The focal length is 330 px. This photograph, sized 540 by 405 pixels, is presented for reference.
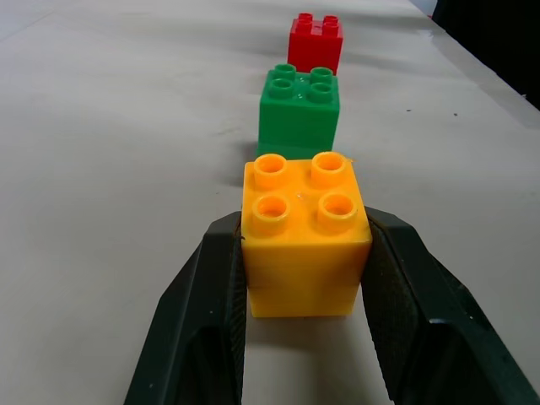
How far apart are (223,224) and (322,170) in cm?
3.1

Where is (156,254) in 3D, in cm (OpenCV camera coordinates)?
(-3.7, 1.7, 10.7)

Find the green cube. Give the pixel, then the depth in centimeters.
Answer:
(299, 114), 12.6 centimeters

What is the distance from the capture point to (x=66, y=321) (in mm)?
91

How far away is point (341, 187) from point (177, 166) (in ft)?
0.27

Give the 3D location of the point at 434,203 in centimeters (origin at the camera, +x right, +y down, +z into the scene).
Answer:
(6.8, 0.0, 13.7)

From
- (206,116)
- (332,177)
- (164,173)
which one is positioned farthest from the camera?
(206,116)

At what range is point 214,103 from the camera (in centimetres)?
18.9

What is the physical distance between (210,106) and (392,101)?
0.11 metres

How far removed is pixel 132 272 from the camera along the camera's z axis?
102 millimetres

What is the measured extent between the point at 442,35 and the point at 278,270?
0.35m

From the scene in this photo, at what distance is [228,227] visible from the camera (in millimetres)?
82

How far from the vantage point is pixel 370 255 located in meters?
0.08

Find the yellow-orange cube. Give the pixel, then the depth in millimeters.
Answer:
(305, 245), 79 millimeters

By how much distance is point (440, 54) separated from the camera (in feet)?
0.93

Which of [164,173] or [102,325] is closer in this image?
[102,325]

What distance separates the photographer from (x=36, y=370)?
8.1 centimetres

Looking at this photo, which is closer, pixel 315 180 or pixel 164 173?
pixel 315 180

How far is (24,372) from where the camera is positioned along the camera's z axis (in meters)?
0.08
